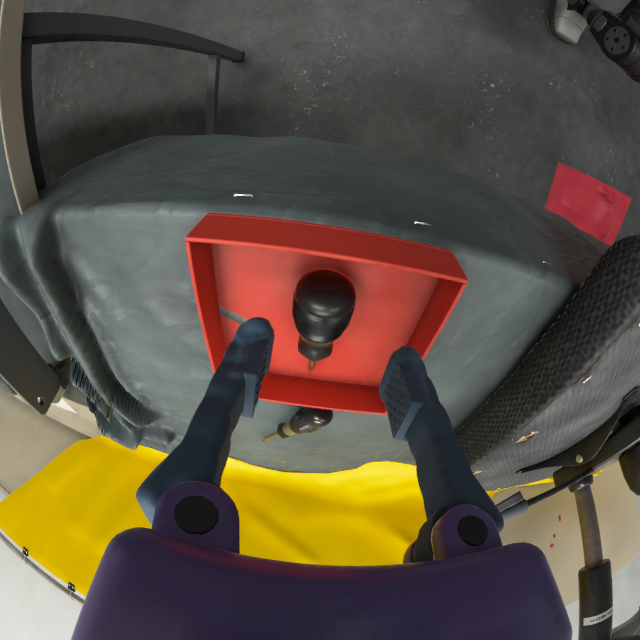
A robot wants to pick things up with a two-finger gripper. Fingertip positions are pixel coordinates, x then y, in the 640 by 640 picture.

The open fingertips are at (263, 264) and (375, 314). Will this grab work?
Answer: Yes

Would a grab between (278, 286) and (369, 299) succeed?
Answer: Yes

